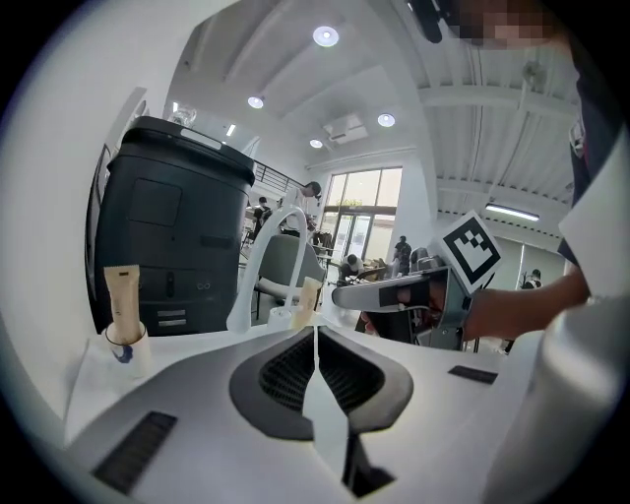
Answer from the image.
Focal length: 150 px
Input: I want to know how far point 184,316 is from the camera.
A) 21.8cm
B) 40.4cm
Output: B) 40.4cm
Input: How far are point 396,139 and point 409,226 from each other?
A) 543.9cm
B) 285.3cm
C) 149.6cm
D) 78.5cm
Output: B) 285.3cm
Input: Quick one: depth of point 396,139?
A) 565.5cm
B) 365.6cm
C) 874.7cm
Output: B) 365.6cm
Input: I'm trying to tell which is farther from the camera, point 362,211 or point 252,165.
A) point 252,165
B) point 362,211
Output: B) point 362,211
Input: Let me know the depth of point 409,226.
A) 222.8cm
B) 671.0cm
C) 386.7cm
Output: C) 386.7cm
